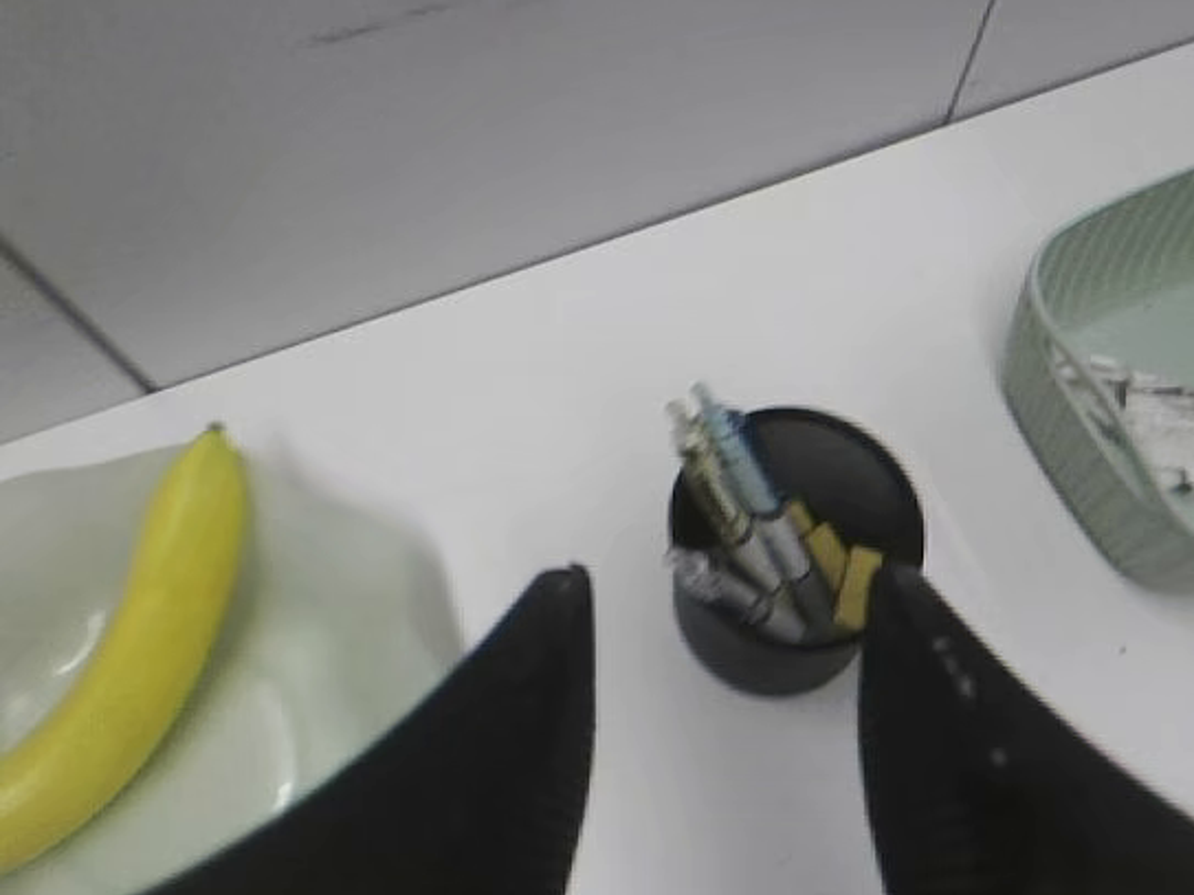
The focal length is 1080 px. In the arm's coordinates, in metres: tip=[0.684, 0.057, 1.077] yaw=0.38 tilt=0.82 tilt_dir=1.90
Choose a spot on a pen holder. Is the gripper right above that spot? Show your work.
Pen holder: pixel (819, 460)
Where the gripper would land: (663, 822)
Error right in the image ≈ 0.048 m
Error up in the image ≈ 0.109 m
Image right, in the arm's axes = (cos(yaw), sin(yaw)) = (cos(0.38), sin(0.38)) = (0.929, 0.371)
Image up, in the arm's axes = (-sin(yaw), cos(yaw)) = (-0.371, 0.929)
Move = error right × image right + error up × image up = 0.048 × (0.929, 0.371) + 0.109 × (-0.371, 0.929) = (0.004, 0.119) m
New position = tip + move = (0.684, 0.057) + (0.004, 0.119) = (0.688, 0.176) m
Length of the move = √(0.004² + 0.119²) = 0.119 m
Lined up (within 0.02 m)? 0.119 ≥ 0.02, so no
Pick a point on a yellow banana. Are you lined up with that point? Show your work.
Yellow banana: pixel (67, 770)
Where the gripper would land: (663, 822)
Error right in the image ≈ -0.200 m
Error up in the image ≈ 0.012 m
Image right, in the arm's axes = (cos(yaw), sin(yaw)) = (cos(0.38), sin(0.38)) = (0.929, 0.371)
Image up, in the arm's axes = (-sin(yaw), cos(yaw)) = (-0.371, 0.929)
Move = error right × image right + error up × image up = -0.200 × (0.929, 0.371) + 0.012 × (-0.371, 0.929) = (-0.190, -0.063) m
New position = tip + move = (0.684, 0.057) + (-0.190, -0.063) = (0.494, -0.006) m
Length of the move = √((-0.190)² + (-0.063)²) = 0.200 m
Lined up (within 0.02 m)? 0.200 ≥ 0.02, so no
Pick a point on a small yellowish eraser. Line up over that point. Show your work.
Small yellowish eraser: pixel (823, 544)
Where the gripper would land: (663, 822)
Error right in the image ≈ 0.054 m
Error up in the image ≈ 0.089 m
Image right, in the arm's axes = (cos(yaw), sin(yaw)) = (cos(0.38), sin(0.38)) = (0.929, 0.371)
Image up, in the arm's axes = (-sin(yaw), cos(yaw)) = (-0.371, 0.929)
Move = error right × image right + error up × image up = 0.054 × (0.929, 0.371) + 0.089 × (-0.371, 0.929) = (0.017, 0.103) m
New position = tip + move = (0.684, 0.057) + (0.017, 0.103) = (0.701, 0.160) m
Length of the move = √(0.017² + 0.103²) = 0.104 m
Lined up before moving (within 0.02 m)? 0.104 ≥ 0.02, so no
